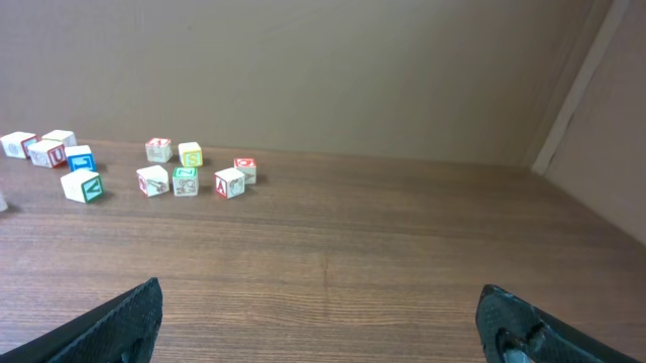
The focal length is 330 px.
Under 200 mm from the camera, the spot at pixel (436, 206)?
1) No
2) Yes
1
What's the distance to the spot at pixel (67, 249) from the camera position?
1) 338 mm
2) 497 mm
1
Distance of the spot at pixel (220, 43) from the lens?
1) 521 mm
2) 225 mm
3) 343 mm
1
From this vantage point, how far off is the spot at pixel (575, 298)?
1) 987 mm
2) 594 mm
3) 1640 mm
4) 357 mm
4
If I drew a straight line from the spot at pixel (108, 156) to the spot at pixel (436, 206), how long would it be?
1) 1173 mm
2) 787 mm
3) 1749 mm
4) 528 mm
4
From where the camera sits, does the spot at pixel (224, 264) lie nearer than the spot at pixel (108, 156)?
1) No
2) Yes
2
